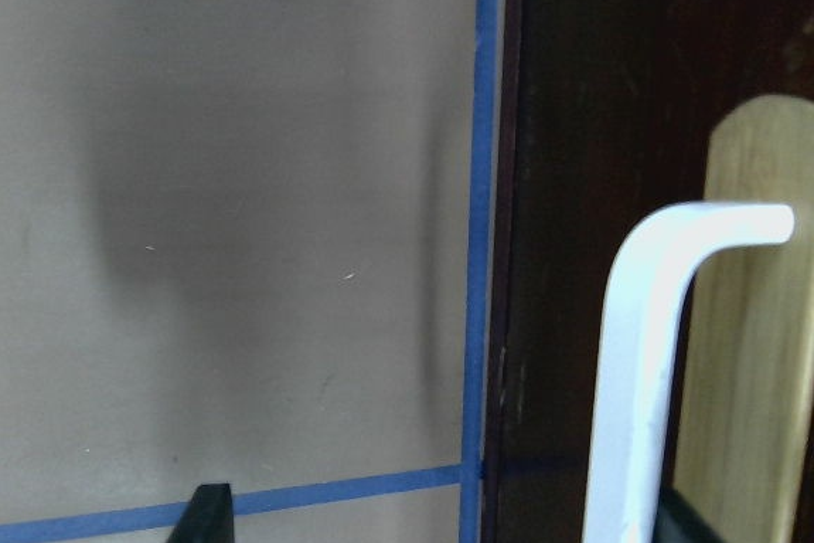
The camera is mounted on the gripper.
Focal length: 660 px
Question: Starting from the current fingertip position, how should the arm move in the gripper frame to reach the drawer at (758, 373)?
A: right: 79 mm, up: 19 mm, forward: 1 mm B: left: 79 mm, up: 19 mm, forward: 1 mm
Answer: A

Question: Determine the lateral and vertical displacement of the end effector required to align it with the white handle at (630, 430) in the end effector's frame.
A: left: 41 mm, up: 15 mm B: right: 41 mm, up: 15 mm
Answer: B

